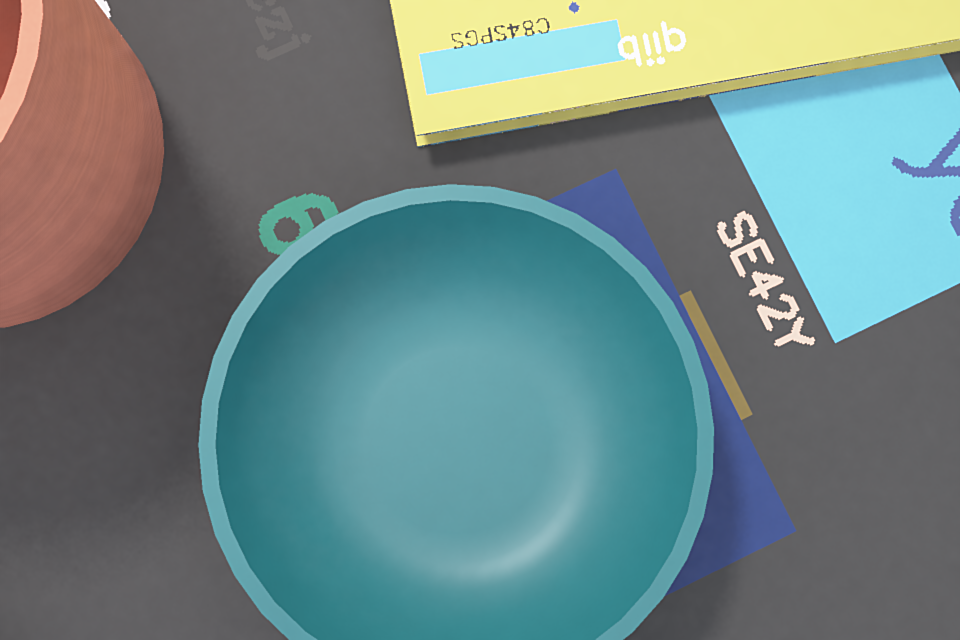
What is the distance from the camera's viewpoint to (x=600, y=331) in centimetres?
24.0

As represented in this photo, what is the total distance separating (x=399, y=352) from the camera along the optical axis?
0.25 metres

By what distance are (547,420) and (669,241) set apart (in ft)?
0.15

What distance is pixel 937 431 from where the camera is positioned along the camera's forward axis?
0.823ft

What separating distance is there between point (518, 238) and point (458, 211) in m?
0.01

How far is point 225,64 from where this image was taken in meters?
0.26

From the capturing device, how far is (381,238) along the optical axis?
0.766 feet

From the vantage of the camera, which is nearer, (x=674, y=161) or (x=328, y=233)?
(x=328, y=233)

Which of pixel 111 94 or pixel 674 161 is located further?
pixel 674 161

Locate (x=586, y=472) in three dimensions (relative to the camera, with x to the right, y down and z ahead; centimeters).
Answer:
(2.1, 3.0, 24.3)

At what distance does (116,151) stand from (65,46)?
0.114ft

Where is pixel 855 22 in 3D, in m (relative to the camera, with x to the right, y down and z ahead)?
(0.076, -0.061, 0.251)

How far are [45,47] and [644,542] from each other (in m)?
0.13

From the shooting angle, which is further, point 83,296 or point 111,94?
point 83,296

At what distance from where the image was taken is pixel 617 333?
23.8cm

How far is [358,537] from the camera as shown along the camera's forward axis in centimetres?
24.0

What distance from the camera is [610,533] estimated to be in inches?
9.27

